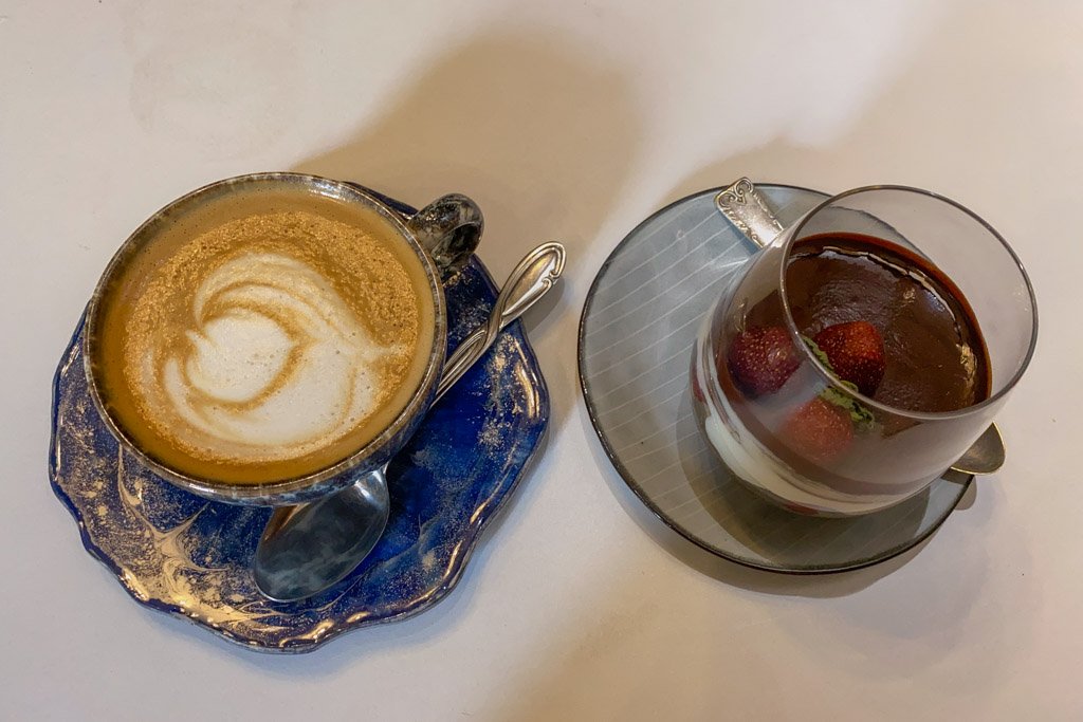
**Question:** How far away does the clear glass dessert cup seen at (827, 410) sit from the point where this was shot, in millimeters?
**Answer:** Approximately 287 mm.

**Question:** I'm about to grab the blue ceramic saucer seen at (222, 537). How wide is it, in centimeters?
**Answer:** I'd say 13.5 cm.

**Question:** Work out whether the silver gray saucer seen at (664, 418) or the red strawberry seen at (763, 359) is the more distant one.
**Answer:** The more distant is the silver gray saucer.

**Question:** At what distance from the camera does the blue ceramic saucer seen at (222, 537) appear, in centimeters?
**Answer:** I'd say 33.5 cm.

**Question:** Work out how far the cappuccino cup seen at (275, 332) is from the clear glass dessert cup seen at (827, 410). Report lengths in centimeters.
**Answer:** It comes to 15.4 cm.

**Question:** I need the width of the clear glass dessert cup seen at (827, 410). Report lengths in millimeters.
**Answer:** Around 76 mm across.

